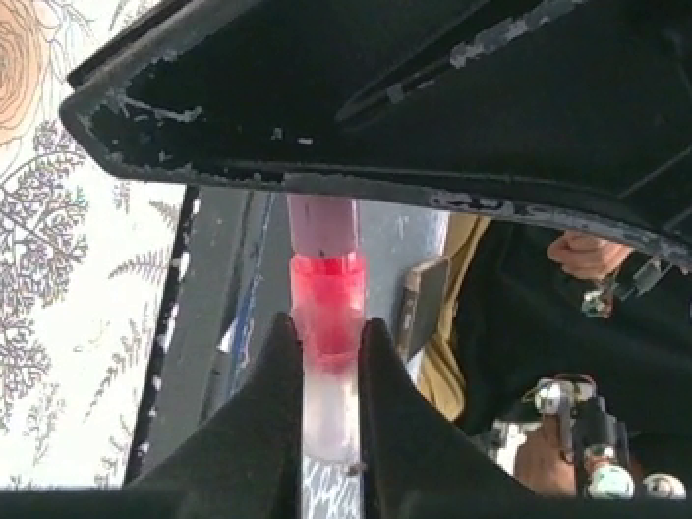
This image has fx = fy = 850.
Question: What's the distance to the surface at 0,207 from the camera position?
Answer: 7.7 inches

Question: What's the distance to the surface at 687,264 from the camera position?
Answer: 4.8 inches

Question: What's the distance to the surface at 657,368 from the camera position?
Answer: 42.3 inches

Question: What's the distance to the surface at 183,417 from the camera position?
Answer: 12.5 inches

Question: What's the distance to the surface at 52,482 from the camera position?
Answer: 9.4 inches

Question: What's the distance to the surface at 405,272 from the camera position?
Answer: 25.8 inches

